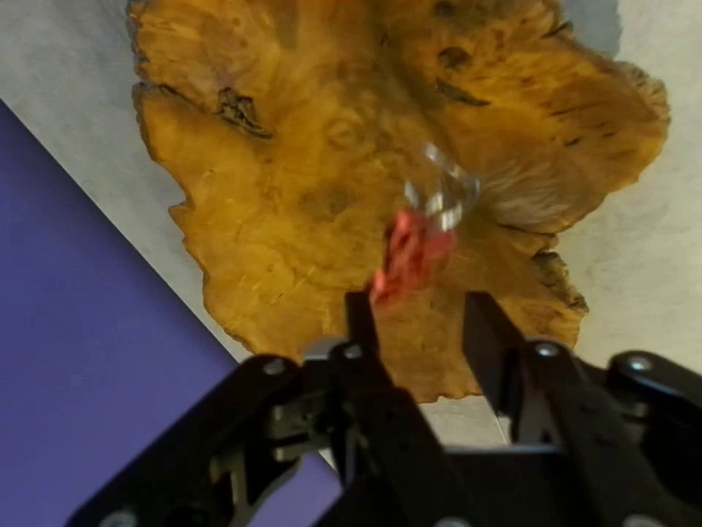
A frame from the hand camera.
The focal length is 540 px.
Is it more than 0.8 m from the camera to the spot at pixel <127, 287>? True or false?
false

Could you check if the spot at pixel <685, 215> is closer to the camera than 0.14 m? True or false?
false

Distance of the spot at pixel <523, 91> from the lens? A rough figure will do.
around 0.23 m

